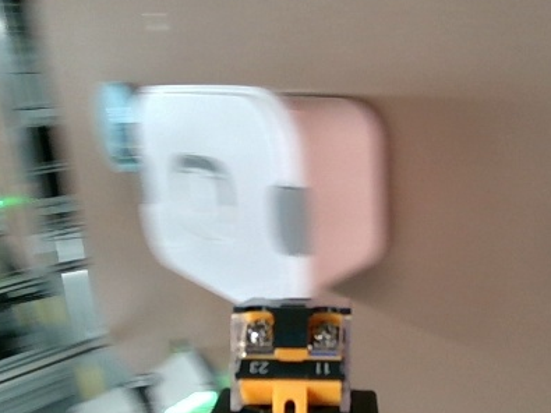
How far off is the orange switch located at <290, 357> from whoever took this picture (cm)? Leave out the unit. 12.9
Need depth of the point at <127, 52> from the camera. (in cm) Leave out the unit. 106.4
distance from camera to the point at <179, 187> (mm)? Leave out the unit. 645
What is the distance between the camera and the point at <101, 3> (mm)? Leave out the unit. 1116
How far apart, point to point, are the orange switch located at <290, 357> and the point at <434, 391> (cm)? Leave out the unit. 52.9
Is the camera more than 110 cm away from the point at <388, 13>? no
